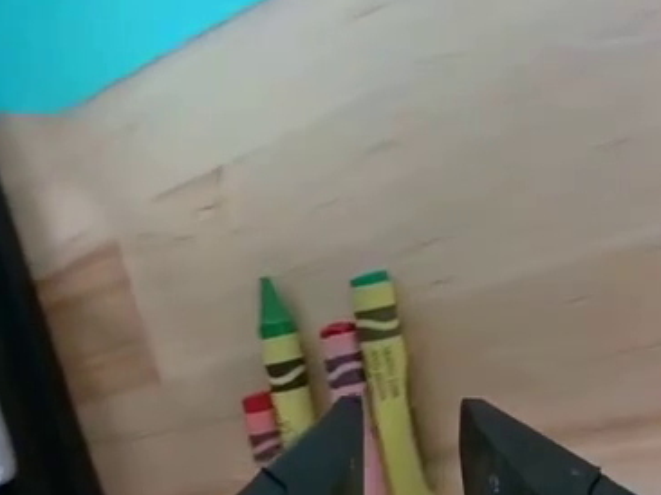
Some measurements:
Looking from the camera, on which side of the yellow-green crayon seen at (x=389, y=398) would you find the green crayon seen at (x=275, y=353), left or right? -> left
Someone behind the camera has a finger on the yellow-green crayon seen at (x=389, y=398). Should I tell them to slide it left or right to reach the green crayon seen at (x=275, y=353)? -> left
